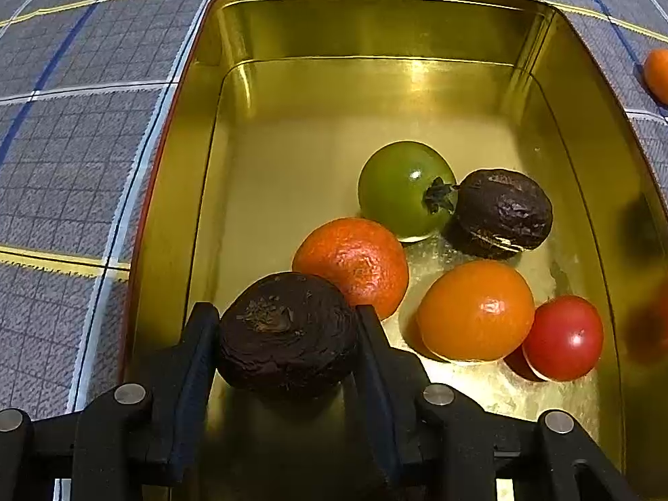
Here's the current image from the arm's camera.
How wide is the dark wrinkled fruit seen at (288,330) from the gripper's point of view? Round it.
3 centimeters
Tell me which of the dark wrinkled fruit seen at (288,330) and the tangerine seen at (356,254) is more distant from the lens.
the tangerine
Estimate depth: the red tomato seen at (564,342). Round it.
11 centimeters
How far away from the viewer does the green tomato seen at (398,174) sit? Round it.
13 centimeters
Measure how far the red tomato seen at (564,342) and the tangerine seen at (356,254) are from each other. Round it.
8 centimeters
